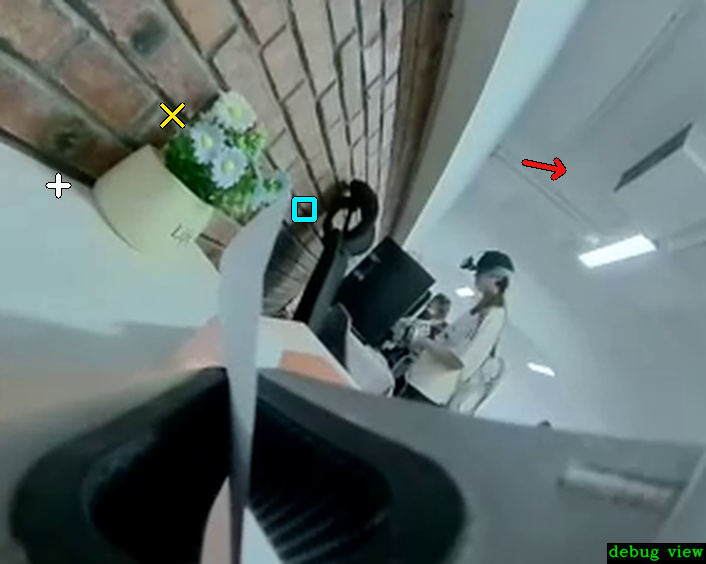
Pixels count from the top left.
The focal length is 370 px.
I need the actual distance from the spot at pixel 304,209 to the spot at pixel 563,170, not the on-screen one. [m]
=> 3.233 meters
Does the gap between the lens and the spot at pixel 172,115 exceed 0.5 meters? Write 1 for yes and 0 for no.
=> 0
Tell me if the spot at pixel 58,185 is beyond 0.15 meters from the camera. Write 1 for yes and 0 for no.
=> 1
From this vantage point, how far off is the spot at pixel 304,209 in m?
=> 0.917 meters
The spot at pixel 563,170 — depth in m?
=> 3.325 meters
